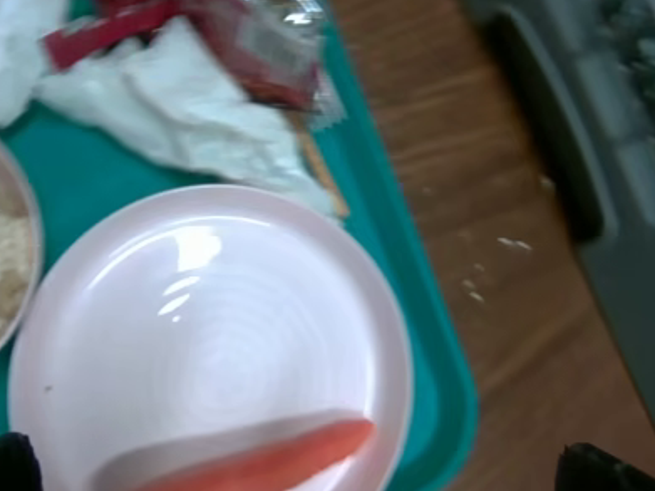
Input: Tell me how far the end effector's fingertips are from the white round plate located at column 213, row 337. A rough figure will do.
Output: 181 mm
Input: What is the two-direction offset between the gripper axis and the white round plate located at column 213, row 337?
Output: left: 41 mm, then down: 77 mm
